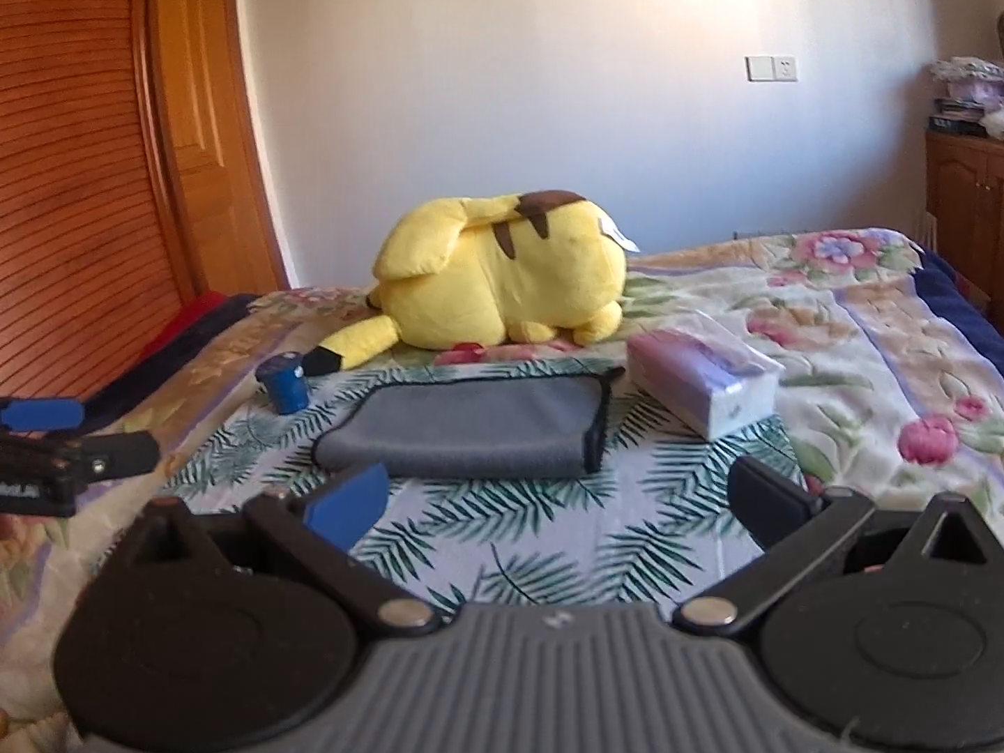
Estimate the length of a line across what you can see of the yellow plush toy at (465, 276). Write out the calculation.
Real size ≈ 21.1 cm
Opposite edges: (457, 199), (473, 342)
Size in the image = √((473 − 457)² + (342 − 199)²) = 144 px
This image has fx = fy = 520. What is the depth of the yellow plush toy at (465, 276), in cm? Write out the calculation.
Depth = focal length × real size ÷ size in the image = 520 × 21.1 ÷ 144 = 76.2 cm
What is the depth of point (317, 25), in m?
1.466
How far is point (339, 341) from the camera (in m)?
0.695
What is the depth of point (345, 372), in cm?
68.5
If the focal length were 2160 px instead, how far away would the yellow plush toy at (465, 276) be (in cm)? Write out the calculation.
Depth = focal length × real size ÷ size in the image = 2160 × 21.1 ÷ 144 = 316.5 cm
